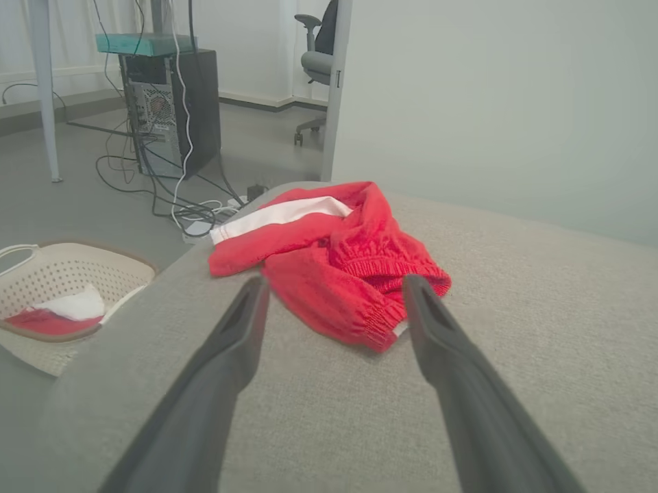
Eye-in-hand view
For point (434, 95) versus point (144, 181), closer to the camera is point (434, 95).
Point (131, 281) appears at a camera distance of 724 mm.
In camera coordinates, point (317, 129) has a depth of 2464 mm.
